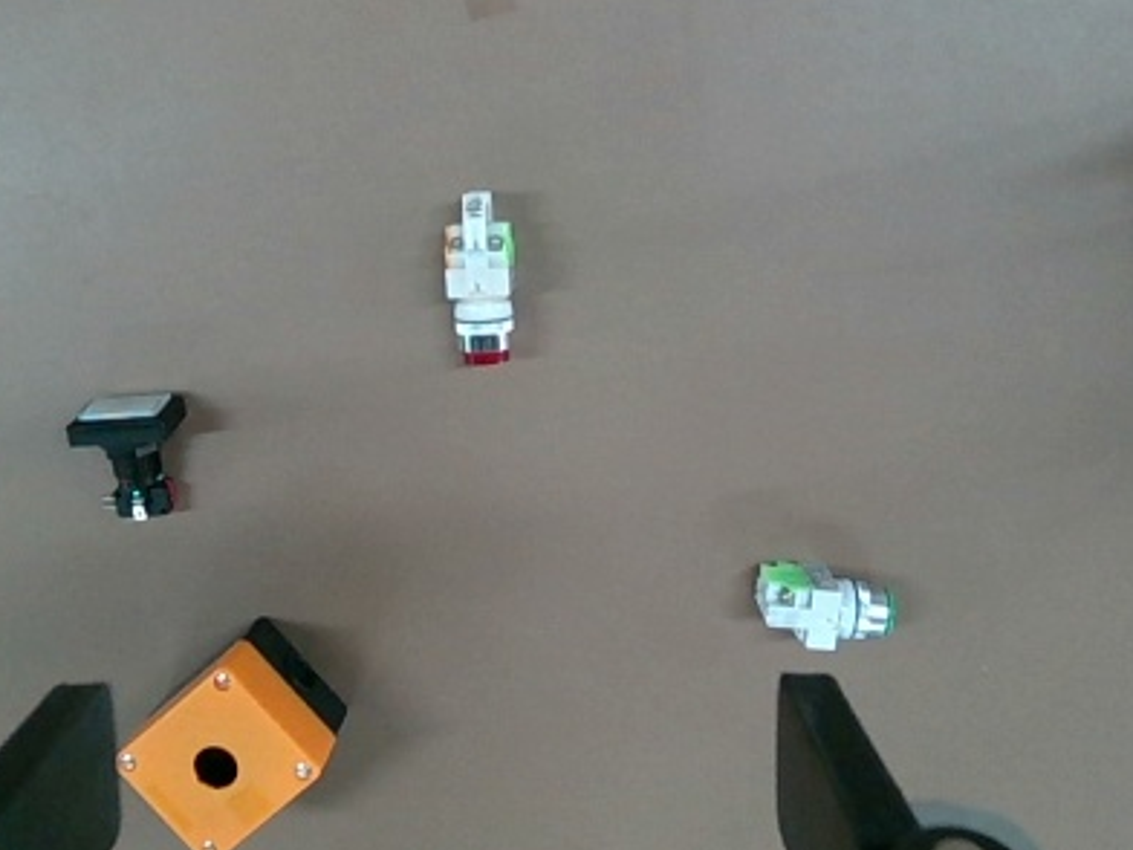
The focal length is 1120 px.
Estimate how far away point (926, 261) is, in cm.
54.5
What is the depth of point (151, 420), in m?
0.55
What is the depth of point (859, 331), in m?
0.55
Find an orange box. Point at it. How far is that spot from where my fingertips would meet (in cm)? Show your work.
Where the fingertips would meet: pixel (453, 705), depth ≈ 16.4 cm
Orange box: pixel (241, 738), depth ≈ 52.8 cm
Forward = object depth - fingertip depth = 52.8 - 16.4 = 36.4 cm
Right of the fingertips ≈ -12.3 cm
Down from the fingertips ≈ 15.4 cm
Straight-line distance = √(forward² + right² + down²) = √(36.4² + (-12.3)² + 15.4²) = 41.4 cm
